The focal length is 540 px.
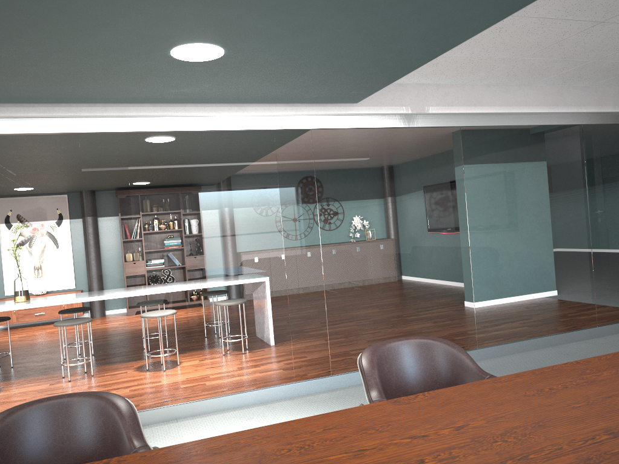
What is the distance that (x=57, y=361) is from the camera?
5534 mm

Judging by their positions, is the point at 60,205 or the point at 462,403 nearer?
the point at 462,403

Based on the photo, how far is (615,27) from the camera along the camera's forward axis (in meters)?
3.13

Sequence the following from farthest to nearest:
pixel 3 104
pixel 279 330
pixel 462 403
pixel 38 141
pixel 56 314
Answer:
pixel 56 314 > pixel 38 141 > pixel 279 330 > pixel 3 104 > pixel 462 403

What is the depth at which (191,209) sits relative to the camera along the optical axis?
11.7ft

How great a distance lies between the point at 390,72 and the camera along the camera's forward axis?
311 centimetres

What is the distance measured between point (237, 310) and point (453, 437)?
2.63 meters

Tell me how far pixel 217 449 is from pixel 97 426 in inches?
19.2

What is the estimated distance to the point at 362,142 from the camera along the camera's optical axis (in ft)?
13.1

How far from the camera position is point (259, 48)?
8.26 ft

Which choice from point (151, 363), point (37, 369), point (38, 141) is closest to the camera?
point (151, 363)

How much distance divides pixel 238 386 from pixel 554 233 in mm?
2932

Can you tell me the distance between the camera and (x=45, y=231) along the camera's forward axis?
852cm

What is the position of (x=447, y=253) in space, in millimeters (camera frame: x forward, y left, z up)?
(4230, -1088, -169)

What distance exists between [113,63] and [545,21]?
2.28 metres

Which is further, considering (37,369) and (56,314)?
(56,314)

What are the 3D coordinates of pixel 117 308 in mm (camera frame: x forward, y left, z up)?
(3407, 1218, -482)

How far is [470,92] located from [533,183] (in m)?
0.98

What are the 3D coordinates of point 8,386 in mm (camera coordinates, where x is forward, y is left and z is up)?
(4714, 2641, -1352)

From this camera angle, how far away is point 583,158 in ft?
15.5

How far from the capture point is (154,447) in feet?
4.72

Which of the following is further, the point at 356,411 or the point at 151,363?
the point at 151,363

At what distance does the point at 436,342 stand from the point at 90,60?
198cm
